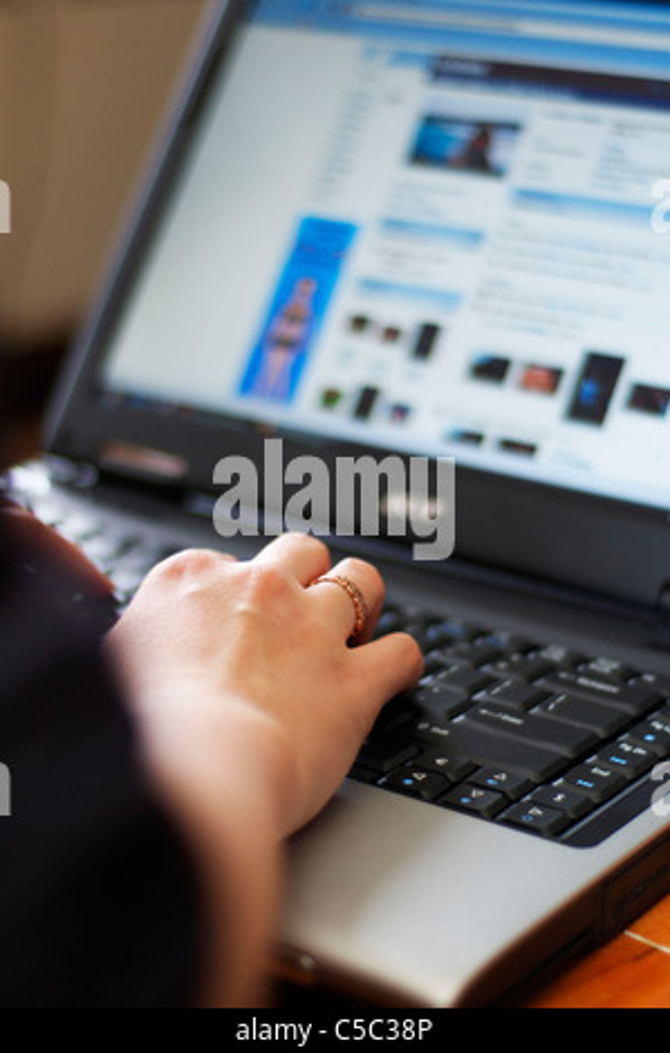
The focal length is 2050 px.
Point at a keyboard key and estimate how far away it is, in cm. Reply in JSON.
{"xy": [491, 749], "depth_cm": 50.8}
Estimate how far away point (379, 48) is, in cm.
68.8
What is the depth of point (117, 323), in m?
0.722
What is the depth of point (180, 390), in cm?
69.9
